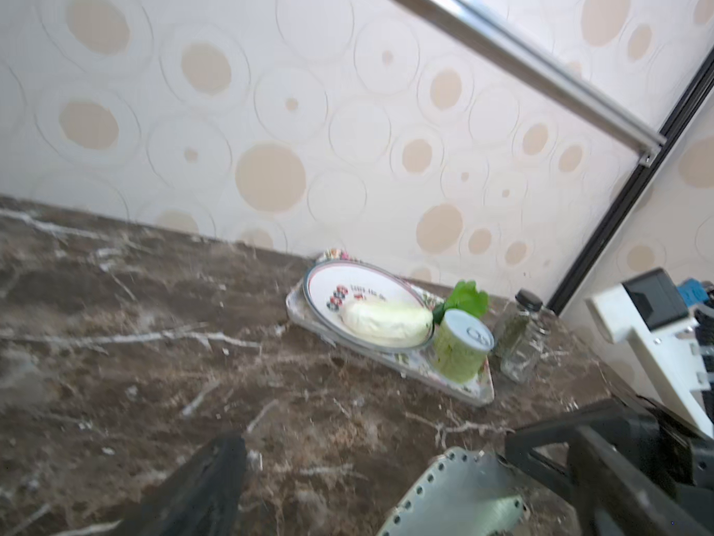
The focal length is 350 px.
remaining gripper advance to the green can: 29.2 centimetres.
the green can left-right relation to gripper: Right.
